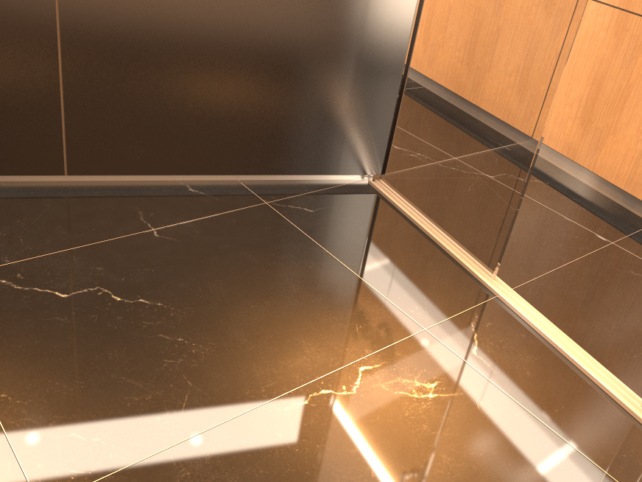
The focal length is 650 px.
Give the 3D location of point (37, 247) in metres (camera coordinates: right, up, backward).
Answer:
(-1.04, -0.02, -2.40)

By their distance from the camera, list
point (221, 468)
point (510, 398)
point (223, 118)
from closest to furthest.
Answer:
point (221, 468) < point (510, 398) < point (223, 118)

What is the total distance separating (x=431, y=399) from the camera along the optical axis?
203 cm

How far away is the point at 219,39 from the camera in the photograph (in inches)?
105

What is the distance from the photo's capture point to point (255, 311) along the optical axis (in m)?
2.27

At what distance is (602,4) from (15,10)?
2.81m

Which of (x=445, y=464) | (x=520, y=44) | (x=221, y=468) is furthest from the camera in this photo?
(x=520, y=44)

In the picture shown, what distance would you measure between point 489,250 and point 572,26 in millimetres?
908

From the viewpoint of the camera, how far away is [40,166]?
2.72 m

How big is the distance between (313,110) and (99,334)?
142 centimetres

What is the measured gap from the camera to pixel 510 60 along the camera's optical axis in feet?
7.89

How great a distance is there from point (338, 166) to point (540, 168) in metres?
1.36

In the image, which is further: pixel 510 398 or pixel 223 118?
pixel 223 118

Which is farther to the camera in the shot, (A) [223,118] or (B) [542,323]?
(A) [223,118]

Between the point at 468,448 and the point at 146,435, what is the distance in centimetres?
90

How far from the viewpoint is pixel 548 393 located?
7.02 feet

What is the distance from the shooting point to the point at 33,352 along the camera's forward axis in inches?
76.8

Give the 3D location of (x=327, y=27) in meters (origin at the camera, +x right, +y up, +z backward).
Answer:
(0.03, 0.91, -2.76)

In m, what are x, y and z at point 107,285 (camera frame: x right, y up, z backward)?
(-0.74, -0.15, -2.27)

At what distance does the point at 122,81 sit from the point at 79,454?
5.04 feet

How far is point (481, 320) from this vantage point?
7.97 ft

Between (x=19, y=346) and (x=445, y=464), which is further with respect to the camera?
(x=19, y=346)

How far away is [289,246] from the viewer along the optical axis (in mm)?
2665
